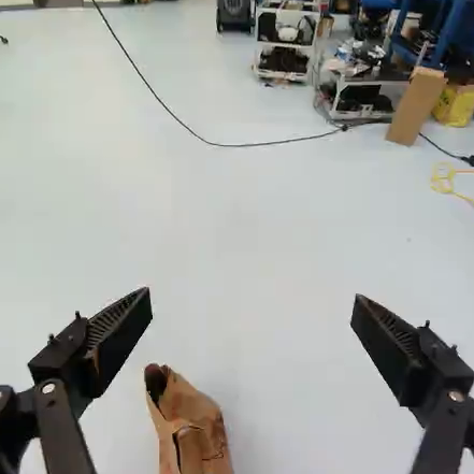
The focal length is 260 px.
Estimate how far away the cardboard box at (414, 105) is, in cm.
169.8
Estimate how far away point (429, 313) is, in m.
1.026
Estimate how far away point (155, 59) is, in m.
2.926
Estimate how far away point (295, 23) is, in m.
2.226
